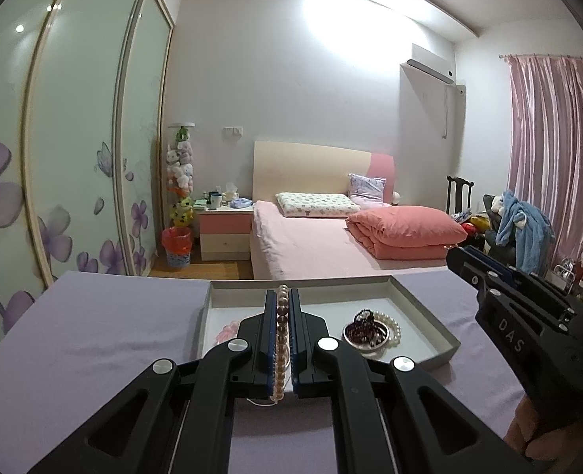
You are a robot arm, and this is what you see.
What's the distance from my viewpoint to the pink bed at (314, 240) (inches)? roughly 57.6in
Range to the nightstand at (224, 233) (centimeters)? roughly 191.8cm
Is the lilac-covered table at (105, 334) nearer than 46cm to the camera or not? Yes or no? yes
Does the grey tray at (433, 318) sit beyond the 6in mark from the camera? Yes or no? yes
